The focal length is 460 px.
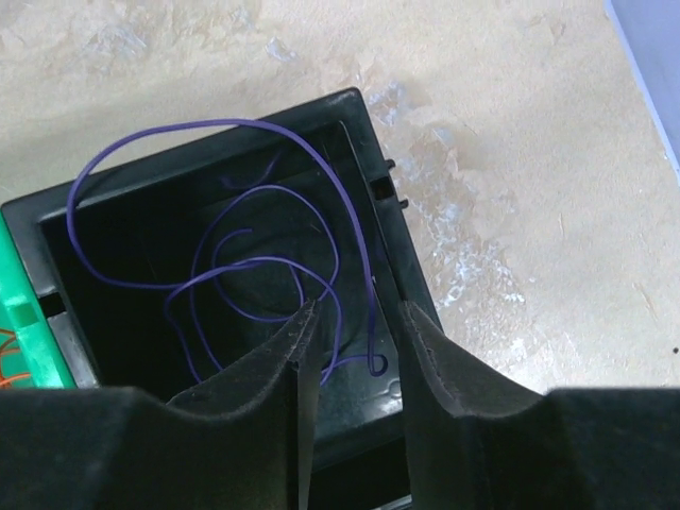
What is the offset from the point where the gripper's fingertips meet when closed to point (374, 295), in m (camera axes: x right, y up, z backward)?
(0.011, -0.003, -0.082)

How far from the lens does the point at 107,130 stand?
0.23m

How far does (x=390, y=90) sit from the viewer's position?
233mm

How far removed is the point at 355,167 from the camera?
157mm

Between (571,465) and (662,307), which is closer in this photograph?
(571,465)

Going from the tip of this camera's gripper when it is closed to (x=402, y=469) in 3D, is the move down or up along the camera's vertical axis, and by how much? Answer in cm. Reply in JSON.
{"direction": "down", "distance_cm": 8.3}

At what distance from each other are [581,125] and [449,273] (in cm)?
10.6

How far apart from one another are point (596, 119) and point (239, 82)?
0.611ft

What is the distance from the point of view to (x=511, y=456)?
0.04 m

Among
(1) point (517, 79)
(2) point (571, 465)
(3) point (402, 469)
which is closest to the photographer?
(2) point (571, 465)

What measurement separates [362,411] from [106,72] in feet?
0.68

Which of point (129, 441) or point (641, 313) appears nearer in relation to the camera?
point (129, 441)

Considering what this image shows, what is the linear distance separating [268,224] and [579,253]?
0.16 m

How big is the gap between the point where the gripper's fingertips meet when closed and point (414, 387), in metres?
0.06

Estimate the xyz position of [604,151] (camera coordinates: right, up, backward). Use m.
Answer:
(0.141, 0.056, -0.239)

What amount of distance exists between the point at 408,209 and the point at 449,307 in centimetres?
5.5

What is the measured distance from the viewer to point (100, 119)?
22.6 centimetres

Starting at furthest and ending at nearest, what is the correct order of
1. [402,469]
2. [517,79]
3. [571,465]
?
1. [517,79]
2. [402,469]
3. [571,465]

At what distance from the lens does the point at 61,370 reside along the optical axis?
150 millimetres

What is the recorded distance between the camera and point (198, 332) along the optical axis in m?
0.23

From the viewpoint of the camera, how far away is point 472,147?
0.24 metres

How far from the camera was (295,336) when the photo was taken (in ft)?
0.36

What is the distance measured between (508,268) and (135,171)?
18.0cm

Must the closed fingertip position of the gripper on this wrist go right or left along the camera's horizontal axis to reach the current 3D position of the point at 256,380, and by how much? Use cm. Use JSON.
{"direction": "left", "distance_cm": 2.1}

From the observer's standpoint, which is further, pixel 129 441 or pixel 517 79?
pixel 517 79

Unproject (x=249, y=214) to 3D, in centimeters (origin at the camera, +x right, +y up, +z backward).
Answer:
(-4.4, 2.0, -22.7)

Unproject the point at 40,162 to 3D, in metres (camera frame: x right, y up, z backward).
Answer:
(-0.141, 0.044, -0.225)
